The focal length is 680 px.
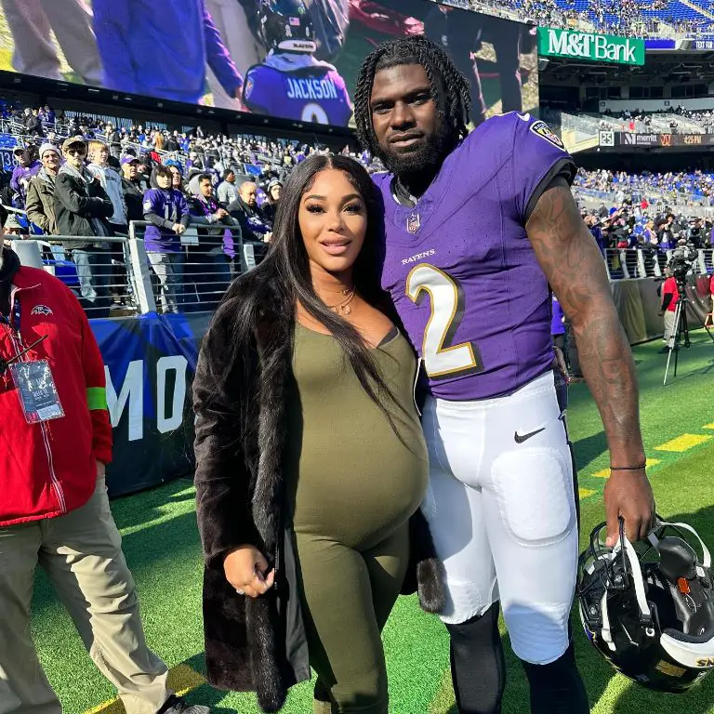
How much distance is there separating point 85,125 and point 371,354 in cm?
2320

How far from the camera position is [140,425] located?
5.32 m

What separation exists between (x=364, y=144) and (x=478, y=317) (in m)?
0.68

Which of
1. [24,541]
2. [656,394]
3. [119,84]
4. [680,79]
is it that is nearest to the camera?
[24,541]

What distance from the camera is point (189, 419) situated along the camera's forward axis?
573cm

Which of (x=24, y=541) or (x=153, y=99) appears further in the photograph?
(x=153, y=99)

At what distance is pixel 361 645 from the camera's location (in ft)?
5.42

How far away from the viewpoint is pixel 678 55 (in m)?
44.0

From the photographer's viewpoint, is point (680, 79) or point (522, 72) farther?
point (680, 79)

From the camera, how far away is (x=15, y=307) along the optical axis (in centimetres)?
221

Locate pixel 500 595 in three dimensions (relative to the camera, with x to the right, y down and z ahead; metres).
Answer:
(0.38, 0.63, 1.79)

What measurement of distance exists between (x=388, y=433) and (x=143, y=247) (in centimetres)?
492

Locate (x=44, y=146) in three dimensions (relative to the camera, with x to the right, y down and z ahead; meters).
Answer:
(-3.14, -2.11, 6.82)

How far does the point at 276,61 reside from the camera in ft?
95.2

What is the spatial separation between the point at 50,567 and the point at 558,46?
43913 mm

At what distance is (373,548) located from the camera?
1.72 meters

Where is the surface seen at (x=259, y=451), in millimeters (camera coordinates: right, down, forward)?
(-233, 226, 1627)

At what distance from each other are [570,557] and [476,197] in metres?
0.92

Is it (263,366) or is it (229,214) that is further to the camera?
(229,214)

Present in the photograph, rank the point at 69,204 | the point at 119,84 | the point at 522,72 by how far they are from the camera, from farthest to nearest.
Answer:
the point at 522,72
the point at 119,84
the point at 69,204

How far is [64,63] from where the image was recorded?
2308 centimetres

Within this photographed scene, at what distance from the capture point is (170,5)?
83.8 feet

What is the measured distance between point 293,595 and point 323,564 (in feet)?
0.35
